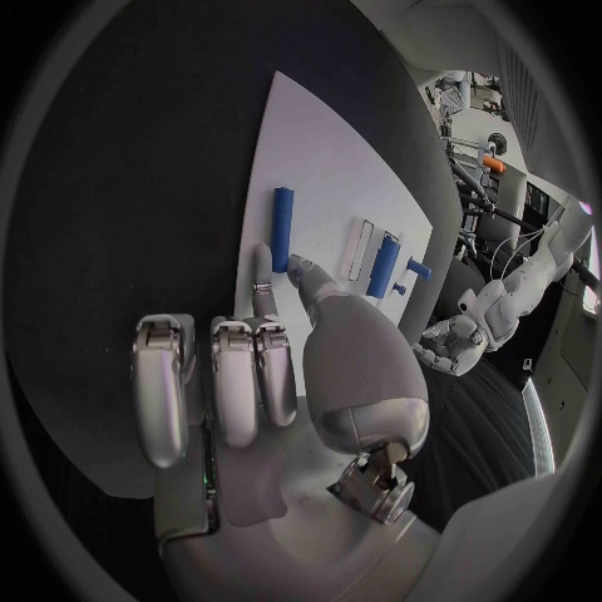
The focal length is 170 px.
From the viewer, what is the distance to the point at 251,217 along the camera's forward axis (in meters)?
0.115

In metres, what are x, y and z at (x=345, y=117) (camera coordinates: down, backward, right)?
(-0.137, -0.118, 0.045)

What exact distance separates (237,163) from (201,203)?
1.32 inches

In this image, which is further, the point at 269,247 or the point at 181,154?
the point at 269,247

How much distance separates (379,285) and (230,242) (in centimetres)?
16.5

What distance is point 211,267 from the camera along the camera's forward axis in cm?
11.7

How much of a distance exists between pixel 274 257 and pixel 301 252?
3.1 centimetres

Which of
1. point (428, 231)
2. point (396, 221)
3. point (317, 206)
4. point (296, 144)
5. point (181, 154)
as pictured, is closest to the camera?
point (181, 154)

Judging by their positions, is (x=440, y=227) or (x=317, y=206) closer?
(x=317, y=206)

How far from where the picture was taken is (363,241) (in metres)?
0.169

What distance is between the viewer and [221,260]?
0.389 feet

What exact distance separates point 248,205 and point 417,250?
315 millimetres

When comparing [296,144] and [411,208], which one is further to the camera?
[411,208]

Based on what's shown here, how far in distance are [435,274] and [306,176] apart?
552 mm

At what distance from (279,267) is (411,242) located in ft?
0.837

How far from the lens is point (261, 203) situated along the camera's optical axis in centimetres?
11.5

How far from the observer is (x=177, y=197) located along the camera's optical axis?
86mm

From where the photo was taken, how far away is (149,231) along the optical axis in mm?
84

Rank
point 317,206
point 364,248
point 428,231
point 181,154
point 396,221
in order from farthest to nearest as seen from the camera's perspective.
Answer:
point 428,231, point 396,221, point 364,248, point 317,206, point 181,154

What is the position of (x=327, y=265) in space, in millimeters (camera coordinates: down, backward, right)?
(-29, -171, 32)

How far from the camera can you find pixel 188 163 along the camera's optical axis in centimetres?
8.2

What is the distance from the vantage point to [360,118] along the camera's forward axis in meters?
0.125

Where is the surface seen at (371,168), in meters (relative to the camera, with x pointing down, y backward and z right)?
(-0.116, -0.153, 0.082)
